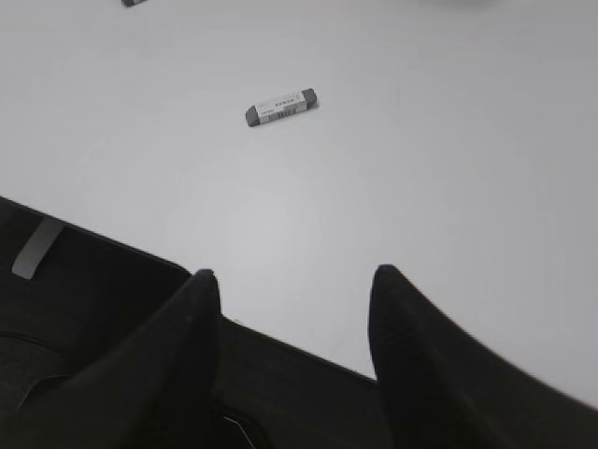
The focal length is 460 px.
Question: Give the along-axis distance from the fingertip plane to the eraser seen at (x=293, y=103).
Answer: The forward offset of the eraser seen at (x=293, y=103) from the gripper's fingertips along the gripper's pointing direction is 0.301m.

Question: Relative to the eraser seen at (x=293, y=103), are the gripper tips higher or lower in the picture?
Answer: In the picture, the gripper tips appear lower than the eraser seen at (x=293, y=103).

